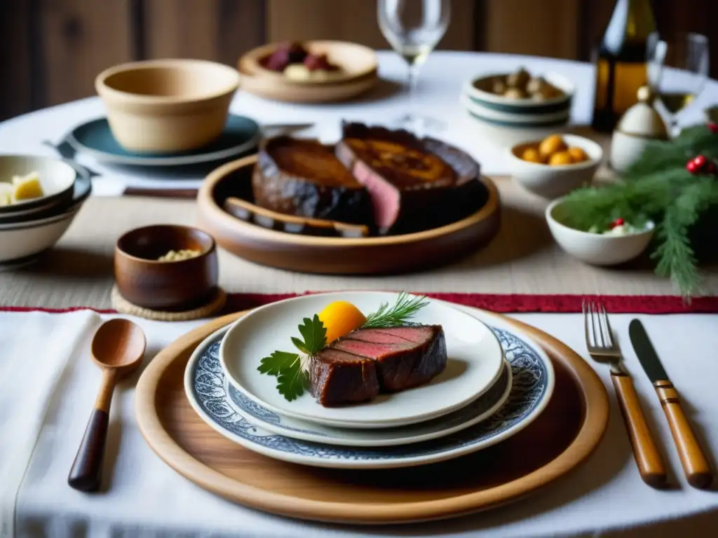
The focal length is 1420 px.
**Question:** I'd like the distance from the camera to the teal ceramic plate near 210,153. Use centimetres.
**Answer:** 173.8 centimetres

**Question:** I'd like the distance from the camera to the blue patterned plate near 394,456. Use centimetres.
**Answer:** 101.1 centimetres

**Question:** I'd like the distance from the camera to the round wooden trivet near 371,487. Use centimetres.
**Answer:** 100.9 centimetres

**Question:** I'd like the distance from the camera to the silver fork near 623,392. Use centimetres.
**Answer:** 112.6 centimetres

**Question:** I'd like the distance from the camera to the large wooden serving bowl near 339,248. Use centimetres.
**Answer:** 140.8 centimetres

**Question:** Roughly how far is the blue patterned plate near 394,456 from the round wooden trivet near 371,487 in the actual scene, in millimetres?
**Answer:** 27 millimetres

